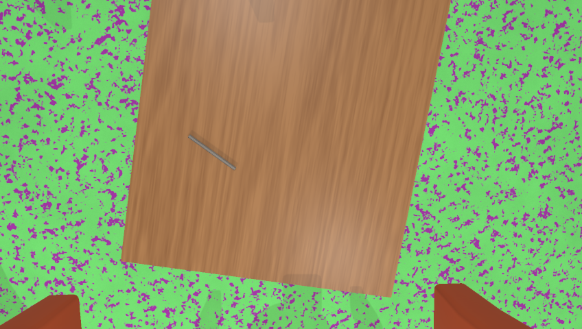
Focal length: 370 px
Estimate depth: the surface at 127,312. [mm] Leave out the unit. 336
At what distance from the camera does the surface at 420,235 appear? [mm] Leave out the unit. 341
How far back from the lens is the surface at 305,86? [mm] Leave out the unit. 319
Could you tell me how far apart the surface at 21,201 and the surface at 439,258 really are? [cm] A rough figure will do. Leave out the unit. 37
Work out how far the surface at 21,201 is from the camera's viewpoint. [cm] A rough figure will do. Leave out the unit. 32
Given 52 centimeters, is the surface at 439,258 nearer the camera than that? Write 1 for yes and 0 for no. 1
